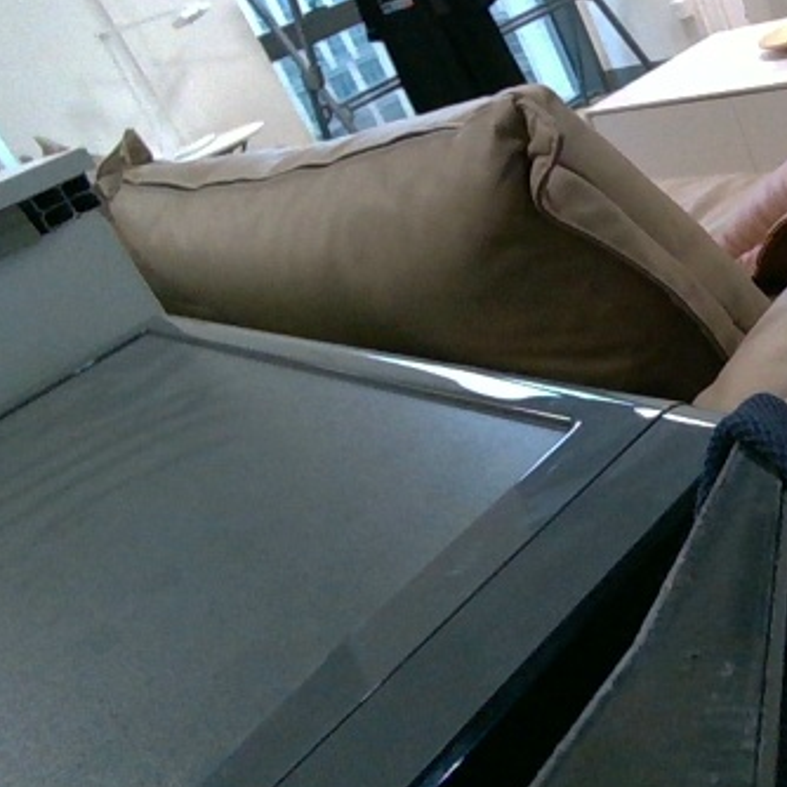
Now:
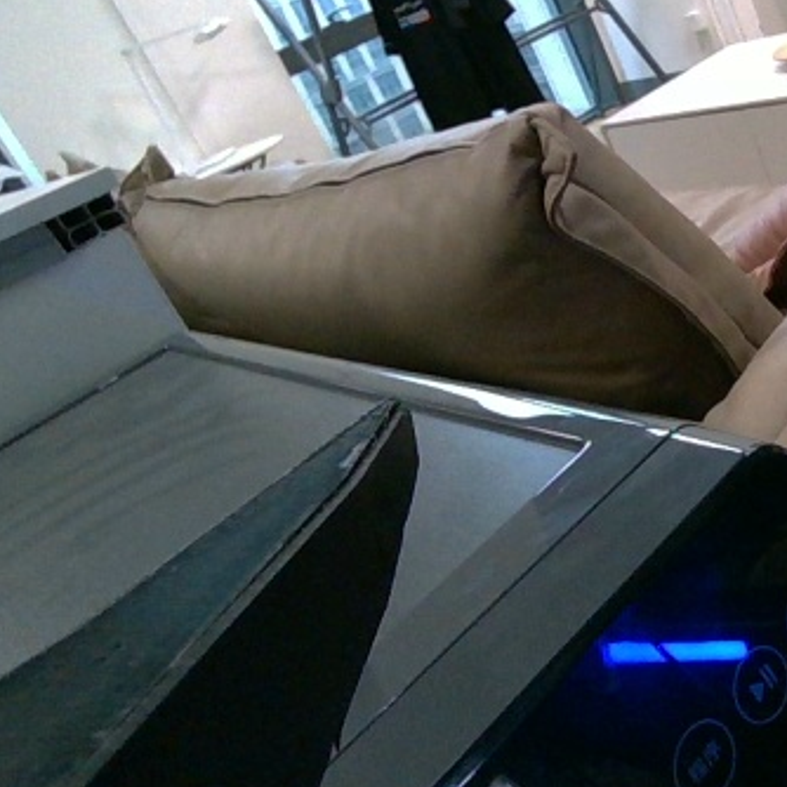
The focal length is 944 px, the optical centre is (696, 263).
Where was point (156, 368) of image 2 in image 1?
[134, 352]
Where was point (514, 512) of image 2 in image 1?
[502, 493]
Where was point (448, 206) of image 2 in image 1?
[433, 188]
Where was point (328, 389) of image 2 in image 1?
[310, 372]
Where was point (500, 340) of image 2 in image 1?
[485, 325]
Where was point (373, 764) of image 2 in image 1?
[356, 751]
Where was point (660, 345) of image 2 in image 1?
[648, 329]
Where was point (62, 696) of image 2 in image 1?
on the gripper
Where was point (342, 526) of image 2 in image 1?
on the gripper
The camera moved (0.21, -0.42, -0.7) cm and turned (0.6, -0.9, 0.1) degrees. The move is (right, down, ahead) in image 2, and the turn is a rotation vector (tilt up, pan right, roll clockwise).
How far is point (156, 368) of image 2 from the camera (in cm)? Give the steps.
In image 1: (134, 352)
Lens distortion: small
Corrected for the turn = (134, 352) rotated by (-0.6, 0.9, -0.1) degrees = (153, 362)
Disparity in y = 362 - 368 = -6 px, too small to triangulate
Depth by eye: about 58.5 cm
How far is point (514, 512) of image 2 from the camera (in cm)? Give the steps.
In image 1: (502, 493)
Lens distortion: small
Corrected for the turn = (502, 493) rotated by (-0.6, 0.9, -0.1) degrees = (517, 503)
Disparity in y = 503 - 512 = -9 px, too small to triangulate
Depth by eye: about 27.3 cm
